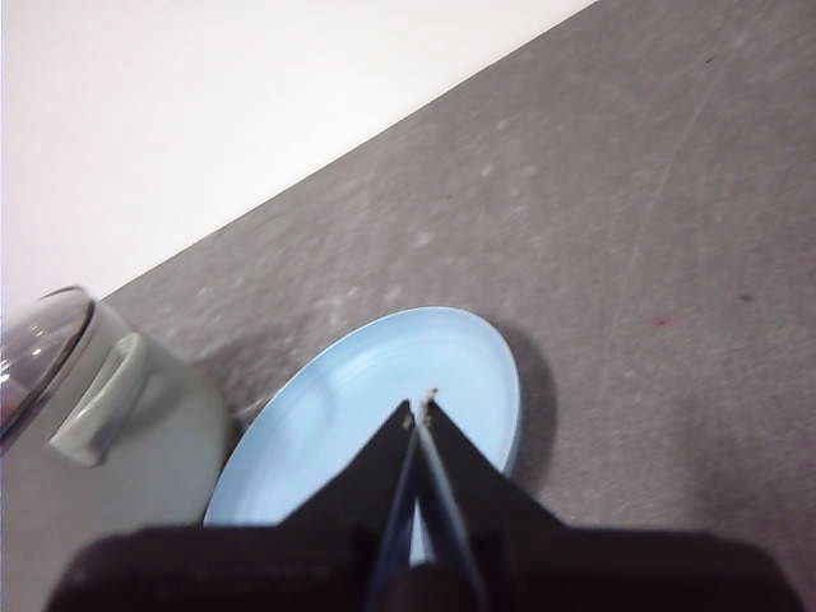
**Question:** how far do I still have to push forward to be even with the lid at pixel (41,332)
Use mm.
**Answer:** About 263 millimeters

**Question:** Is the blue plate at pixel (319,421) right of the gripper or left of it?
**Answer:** Left

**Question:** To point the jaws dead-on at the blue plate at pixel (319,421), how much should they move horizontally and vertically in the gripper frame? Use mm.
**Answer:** Left: 64 millimeters, down: 134 millimeters

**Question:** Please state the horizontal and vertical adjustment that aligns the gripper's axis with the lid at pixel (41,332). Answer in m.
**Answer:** Left: 0.268 meters, down: 0.095 meters

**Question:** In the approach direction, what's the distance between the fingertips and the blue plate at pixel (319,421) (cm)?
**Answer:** About 20.5 centimeters

